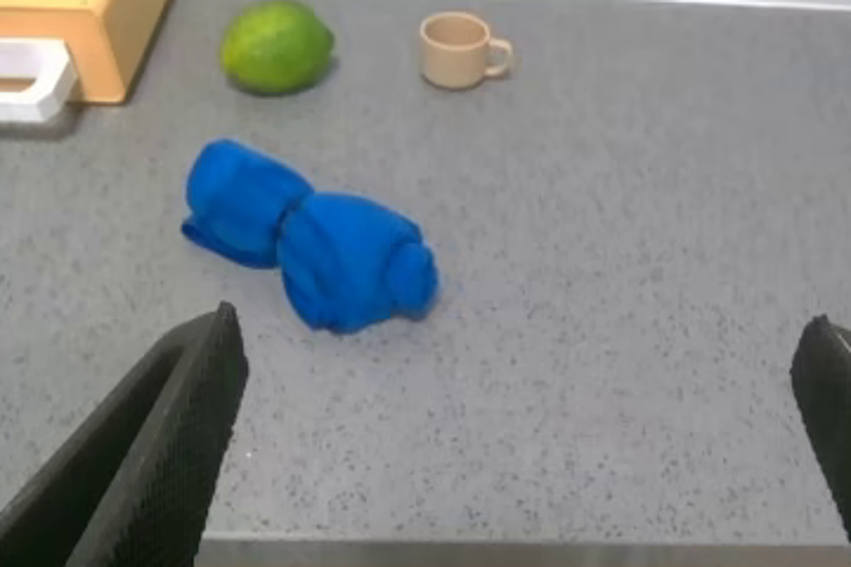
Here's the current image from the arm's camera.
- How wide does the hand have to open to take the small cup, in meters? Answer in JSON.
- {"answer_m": 0.073}
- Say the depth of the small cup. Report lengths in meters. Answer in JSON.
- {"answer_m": 0.622}
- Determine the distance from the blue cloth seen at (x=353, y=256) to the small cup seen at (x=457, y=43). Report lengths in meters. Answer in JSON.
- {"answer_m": 0.278}
